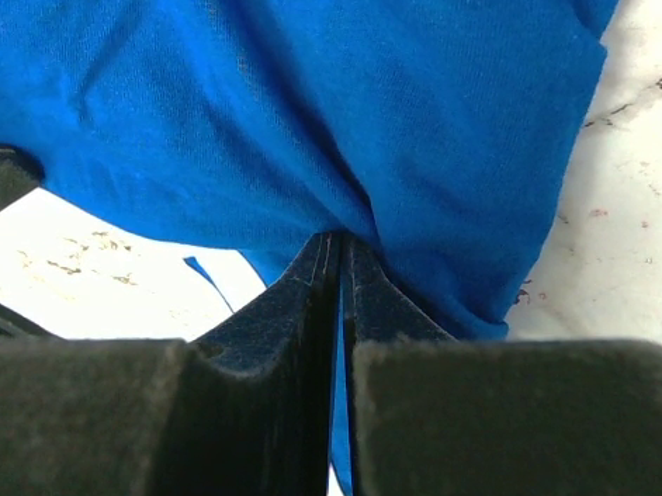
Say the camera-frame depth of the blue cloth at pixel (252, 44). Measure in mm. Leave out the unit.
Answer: 121
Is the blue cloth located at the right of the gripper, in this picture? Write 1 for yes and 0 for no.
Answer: 0
